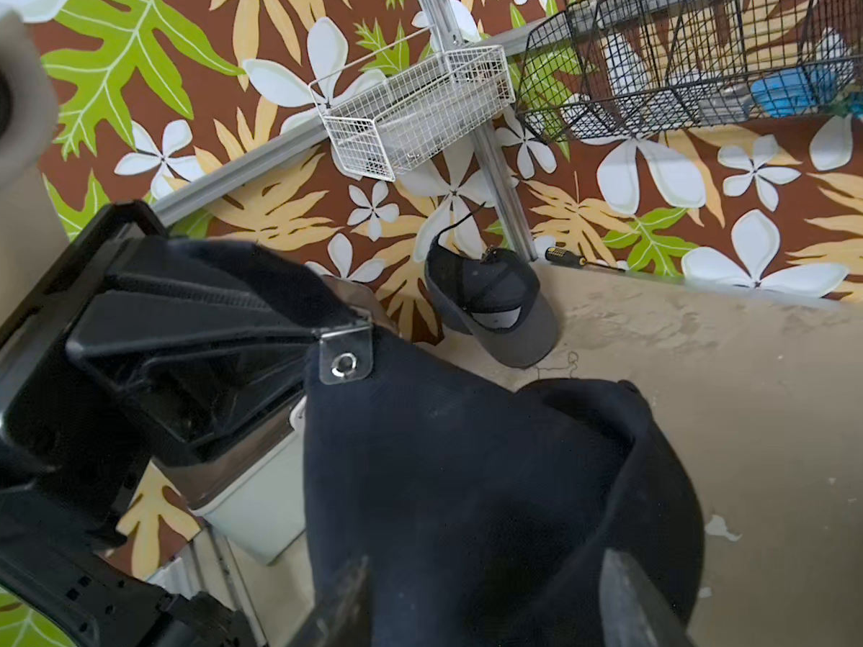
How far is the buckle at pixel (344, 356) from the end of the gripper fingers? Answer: 75 mm.
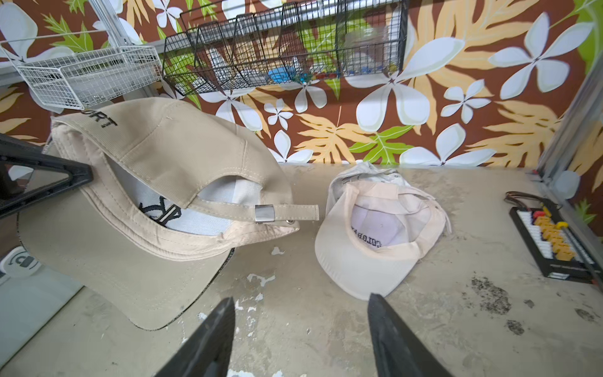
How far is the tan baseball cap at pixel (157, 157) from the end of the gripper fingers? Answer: 190 mm.
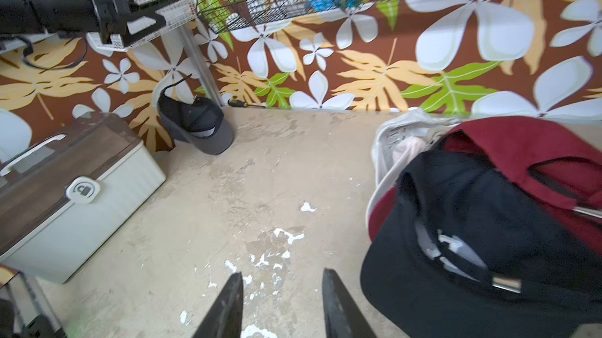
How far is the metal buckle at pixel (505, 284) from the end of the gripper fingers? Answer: 284 mm.
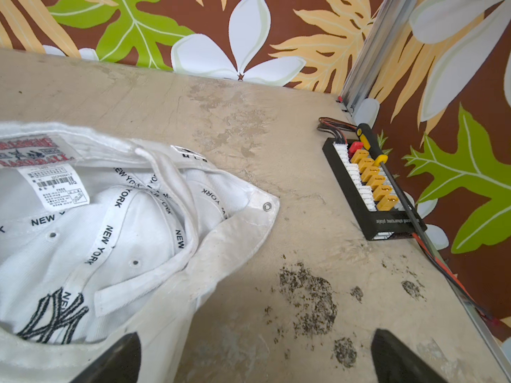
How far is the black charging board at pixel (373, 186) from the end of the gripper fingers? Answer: 237 mm.
